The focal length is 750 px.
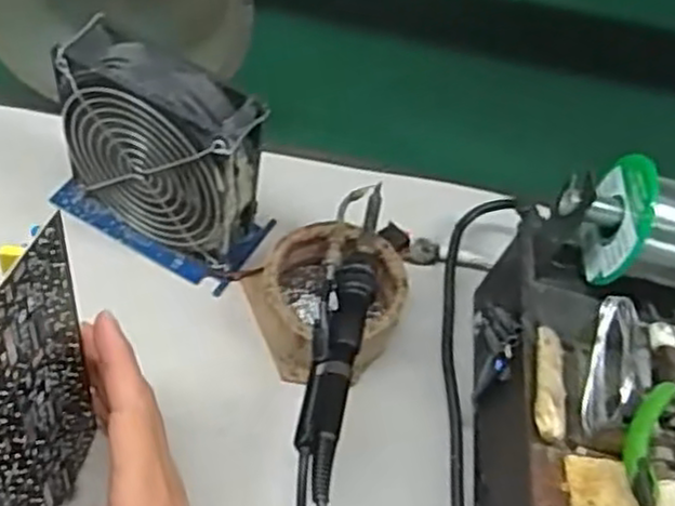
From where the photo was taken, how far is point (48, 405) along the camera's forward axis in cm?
33.6

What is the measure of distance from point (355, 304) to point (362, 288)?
0.41 inches

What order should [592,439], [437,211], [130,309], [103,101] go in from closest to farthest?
1. [592,439]
2. [103,101]
3. [130,309]
4. [437,211]

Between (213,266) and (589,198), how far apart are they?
223 mm

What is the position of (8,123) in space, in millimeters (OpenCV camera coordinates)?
(-240, -95, 533)

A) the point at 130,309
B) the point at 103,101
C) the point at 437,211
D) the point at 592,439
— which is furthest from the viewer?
the point at 437,211

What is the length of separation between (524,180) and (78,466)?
0.385 m

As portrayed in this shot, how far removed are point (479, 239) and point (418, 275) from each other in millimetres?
59

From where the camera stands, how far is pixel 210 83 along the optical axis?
1.349ft

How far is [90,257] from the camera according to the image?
1.572ft

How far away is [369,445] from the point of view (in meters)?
0.435

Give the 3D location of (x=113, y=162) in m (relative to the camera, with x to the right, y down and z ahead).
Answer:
(-0.136, -0.055, 0.449)

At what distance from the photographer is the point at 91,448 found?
400 millimetres

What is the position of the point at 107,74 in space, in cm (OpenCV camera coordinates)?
(-12.5, -9.7, 40.6)

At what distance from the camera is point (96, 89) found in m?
0.413

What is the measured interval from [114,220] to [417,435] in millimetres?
239

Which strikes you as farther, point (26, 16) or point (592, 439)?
point (26, 16)

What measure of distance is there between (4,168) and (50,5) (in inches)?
4.59

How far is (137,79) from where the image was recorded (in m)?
0.402

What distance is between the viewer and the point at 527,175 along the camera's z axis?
1.952ft

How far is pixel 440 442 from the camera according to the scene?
459 mm

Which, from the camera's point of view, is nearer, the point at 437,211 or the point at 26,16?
the point at 26,16

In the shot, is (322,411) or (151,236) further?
(151,236)
